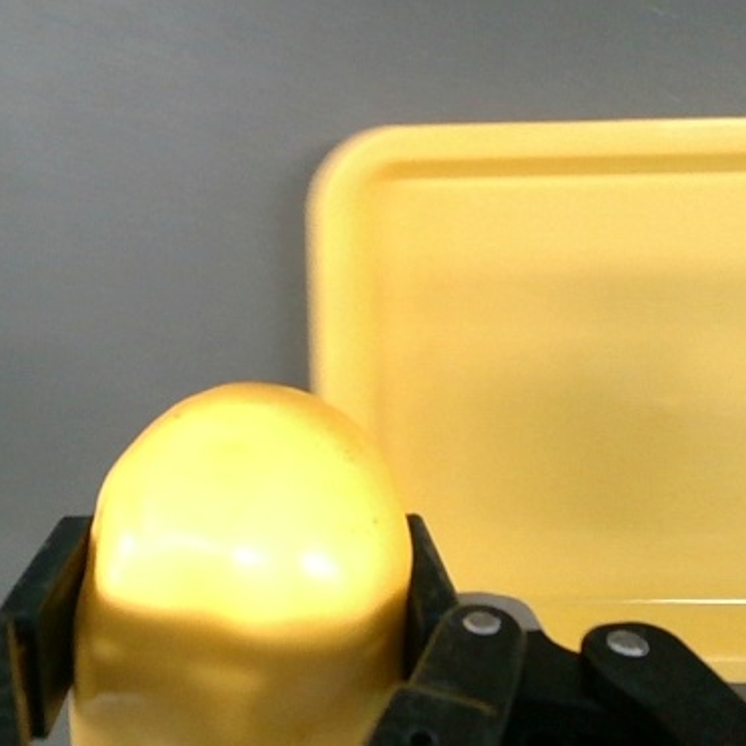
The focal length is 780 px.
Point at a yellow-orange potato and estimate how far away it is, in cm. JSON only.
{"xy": [247, 514], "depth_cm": 13.5}
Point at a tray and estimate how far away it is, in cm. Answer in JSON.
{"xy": [650, 363], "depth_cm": 36.0}
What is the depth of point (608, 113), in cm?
34.4
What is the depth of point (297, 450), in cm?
14.4
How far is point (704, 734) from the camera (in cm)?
8.8
